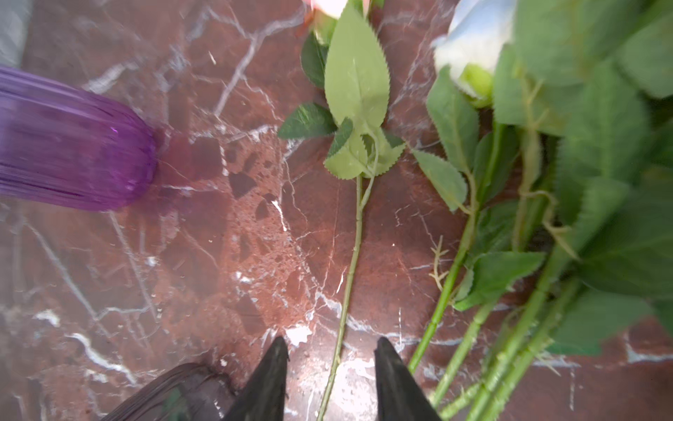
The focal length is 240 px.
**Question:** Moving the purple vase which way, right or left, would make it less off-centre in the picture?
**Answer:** right

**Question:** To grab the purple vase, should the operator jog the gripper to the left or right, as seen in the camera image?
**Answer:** left

